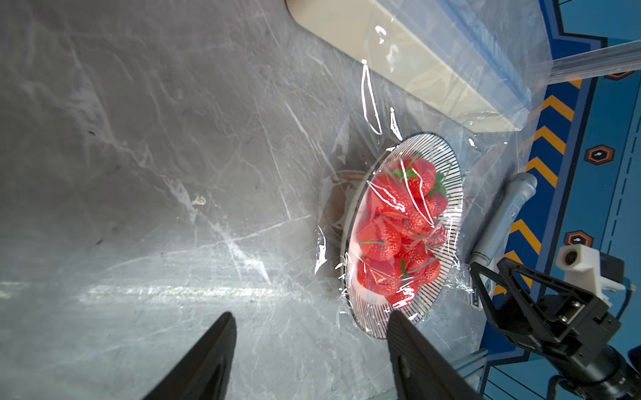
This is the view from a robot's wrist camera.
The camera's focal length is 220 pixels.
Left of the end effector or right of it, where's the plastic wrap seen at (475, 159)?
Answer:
Right, I think.
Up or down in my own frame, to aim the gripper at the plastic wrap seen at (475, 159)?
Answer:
Move down.
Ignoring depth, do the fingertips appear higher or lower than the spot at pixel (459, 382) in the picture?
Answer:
The fingertips are higher in the picture.
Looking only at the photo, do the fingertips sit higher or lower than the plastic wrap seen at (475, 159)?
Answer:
The fingertips are lower in the photo.
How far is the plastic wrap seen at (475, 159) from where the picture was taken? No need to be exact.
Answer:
About 377mm from the camera.
